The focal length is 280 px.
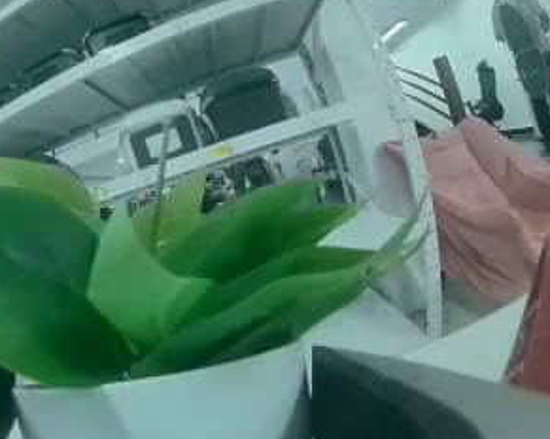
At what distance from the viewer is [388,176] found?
53.37 inches

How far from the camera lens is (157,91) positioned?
1183 millimetres

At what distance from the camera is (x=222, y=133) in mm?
928

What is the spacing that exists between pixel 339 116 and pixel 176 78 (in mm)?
734

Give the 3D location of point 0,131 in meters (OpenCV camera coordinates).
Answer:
(-1.018, -0.358, 0.721)

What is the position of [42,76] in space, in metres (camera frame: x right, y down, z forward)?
(-0.831, -0.568, 0.757)

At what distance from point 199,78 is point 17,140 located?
933mm

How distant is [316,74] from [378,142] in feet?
1.411

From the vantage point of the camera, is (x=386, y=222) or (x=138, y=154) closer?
(x=138, y=154)

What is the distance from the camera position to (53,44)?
940 millimetres

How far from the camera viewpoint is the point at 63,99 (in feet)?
2.581

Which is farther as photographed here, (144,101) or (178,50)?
(144,101)

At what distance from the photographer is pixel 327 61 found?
4.153 ft

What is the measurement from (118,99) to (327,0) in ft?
3.601

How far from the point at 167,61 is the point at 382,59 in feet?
2.428

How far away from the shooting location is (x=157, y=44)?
29.26 inches

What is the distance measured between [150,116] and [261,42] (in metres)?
0.608

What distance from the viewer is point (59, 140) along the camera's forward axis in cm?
118.8

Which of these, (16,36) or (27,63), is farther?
(27,63)

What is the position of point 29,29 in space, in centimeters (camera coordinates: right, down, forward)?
(-95.1, -84.2, 75.0)

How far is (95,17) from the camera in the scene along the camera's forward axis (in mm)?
947
